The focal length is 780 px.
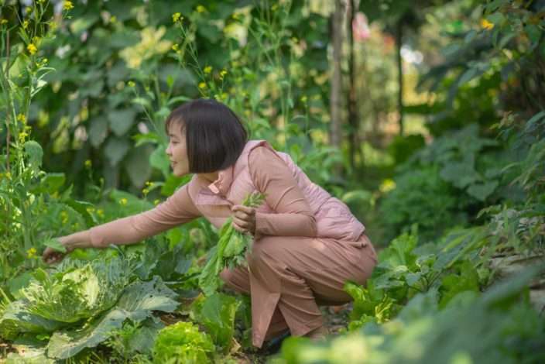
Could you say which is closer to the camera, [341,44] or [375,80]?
[341,44]

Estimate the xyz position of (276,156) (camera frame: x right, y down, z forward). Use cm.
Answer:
(1, -8, 262)

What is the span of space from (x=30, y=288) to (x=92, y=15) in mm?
2318

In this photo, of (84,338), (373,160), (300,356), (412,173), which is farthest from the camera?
(373,160)

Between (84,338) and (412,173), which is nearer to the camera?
(84,338)

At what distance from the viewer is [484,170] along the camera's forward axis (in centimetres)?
427

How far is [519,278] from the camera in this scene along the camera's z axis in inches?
60.1

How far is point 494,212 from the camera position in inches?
114

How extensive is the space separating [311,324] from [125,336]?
626 mm

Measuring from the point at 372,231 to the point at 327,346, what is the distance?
3021 mm

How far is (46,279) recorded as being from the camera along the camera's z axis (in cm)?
248

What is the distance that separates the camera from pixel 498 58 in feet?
16.7

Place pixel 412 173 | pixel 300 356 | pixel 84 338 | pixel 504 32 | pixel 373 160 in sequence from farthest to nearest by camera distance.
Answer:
pixel 373 160 > pixel 412 173 > pixel 504 32 > pixel 84 338 > pixel 300 356

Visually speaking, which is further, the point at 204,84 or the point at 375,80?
the point at 375,80

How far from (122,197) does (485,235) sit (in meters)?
1.74

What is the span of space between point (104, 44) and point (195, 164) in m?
2.13

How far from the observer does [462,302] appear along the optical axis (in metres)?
1.72

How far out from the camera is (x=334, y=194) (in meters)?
4.04

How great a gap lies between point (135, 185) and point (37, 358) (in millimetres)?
2024

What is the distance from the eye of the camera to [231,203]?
263 centimetres

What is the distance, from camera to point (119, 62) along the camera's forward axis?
4.50 meters

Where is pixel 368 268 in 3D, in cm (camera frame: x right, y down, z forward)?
(34, 31, 278)

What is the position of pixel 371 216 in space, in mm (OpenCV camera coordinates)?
(589, 206, 4664)
